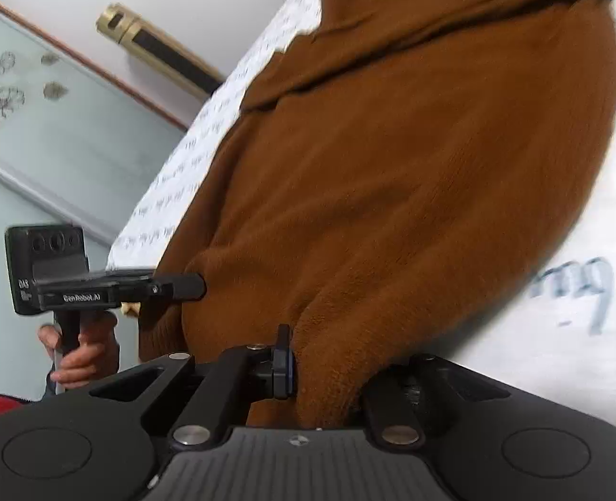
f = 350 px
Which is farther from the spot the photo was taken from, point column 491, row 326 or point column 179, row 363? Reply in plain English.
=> Given point column 491, row 326 and point column 179, row 363, the farther one from the lens is point column 491, row 326.
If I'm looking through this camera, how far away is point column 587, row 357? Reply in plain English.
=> The camera sees point column 587, row 357 at a depth of 0.086 metres.
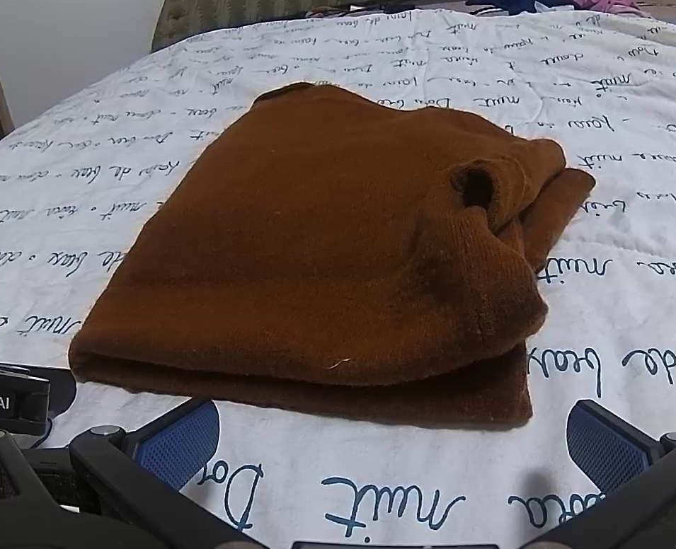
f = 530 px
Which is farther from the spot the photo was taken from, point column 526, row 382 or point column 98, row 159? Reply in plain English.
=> Given point column 526, row 382 and point column 98, row 159, the farther one from the lens is point column 98, row 159.
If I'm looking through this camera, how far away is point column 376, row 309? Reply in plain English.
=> The camera sees point column 376, row 309 at a depth of 0.201 metres.
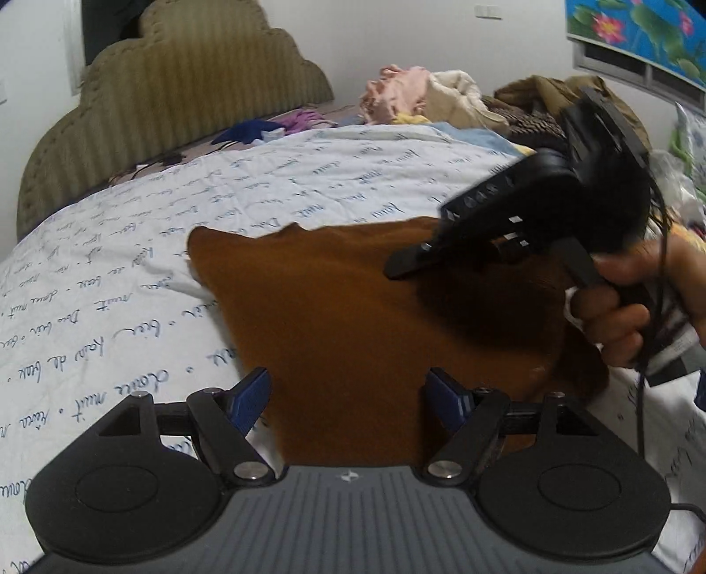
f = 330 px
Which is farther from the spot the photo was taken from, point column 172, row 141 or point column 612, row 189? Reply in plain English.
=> Given point column 172, row 141 and point column 612, row 189, the farther one from the lens is point column 172, row 141.
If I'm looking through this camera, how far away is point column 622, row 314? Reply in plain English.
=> The camera sees point column 622, row 314 at a depth of 0.137 metres.
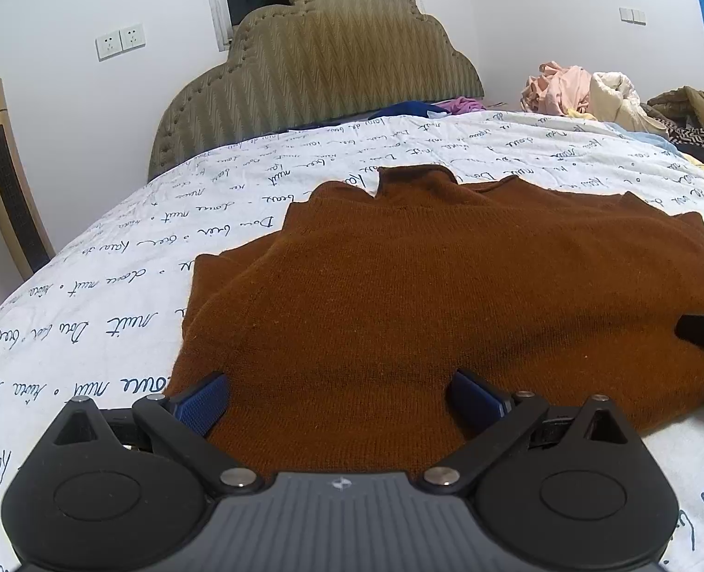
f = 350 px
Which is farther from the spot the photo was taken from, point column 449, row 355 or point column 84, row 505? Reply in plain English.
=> Given point column 449, row 355 and point column 84, row 505, the farther one from the lens is point column 449, row 355.
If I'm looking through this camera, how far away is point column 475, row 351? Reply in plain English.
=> The camera sees point column 475, row 351 at a depth of 0.149 metres.
